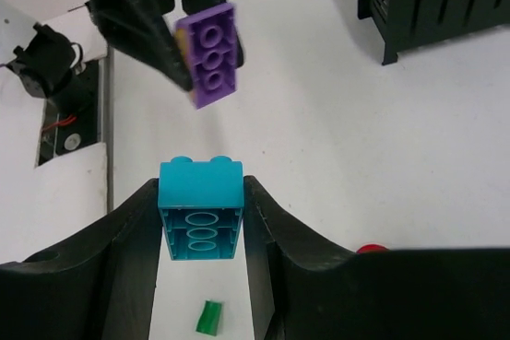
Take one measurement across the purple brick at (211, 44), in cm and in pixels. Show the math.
Actual size ≈ 5.8 cm
Edge pixels: (203, 11), (225, 96)
Apparent size = √((225 - 203)² + (96 - 11)²) = 88 px
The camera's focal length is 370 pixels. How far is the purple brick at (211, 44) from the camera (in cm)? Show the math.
Distance = focal length × actual size / apparent size = 370 × 5.8 / 88 = 24.4 cm
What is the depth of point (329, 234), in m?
0.391
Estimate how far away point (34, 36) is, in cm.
50.1
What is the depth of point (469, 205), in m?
0.364
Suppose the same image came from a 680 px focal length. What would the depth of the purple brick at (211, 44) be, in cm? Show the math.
Distance = focal length × actual size / apparent size = 680 × 5.8 / 88 = 44.8 cm
